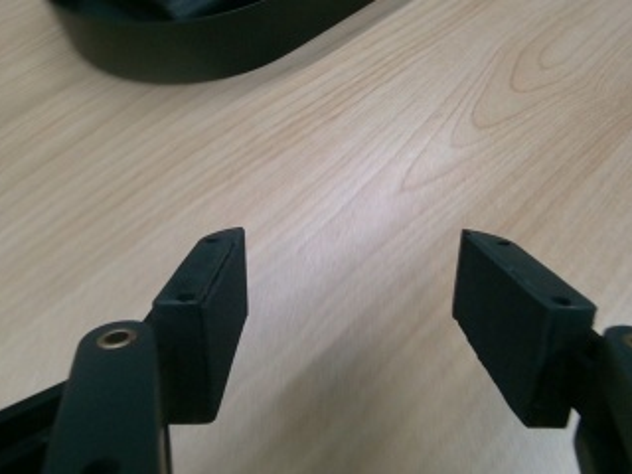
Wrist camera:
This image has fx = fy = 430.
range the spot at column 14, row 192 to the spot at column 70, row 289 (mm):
57
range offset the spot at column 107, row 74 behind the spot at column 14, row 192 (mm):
36
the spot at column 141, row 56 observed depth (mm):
188
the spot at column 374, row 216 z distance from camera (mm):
157
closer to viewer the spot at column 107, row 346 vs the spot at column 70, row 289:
spot at column 107, row 346
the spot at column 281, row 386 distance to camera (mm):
126
